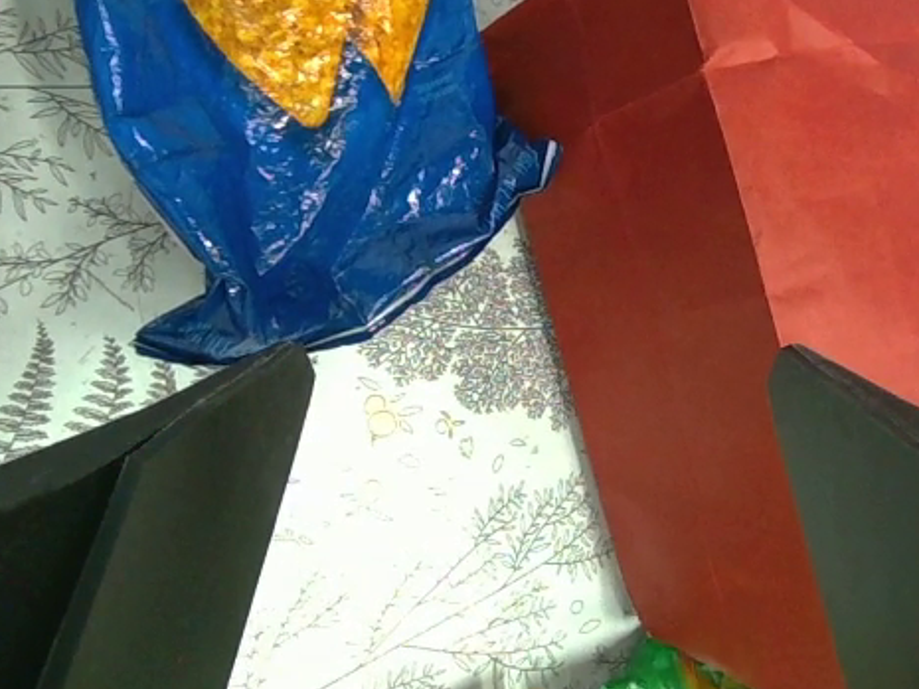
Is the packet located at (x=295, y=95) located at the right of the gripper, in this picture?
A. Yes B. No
B. No
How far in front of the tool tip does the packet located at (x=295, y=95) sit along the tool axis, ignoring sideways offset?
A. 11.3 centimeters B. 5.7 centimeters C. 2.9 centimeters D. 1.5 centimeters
A. 11.3 centimeters
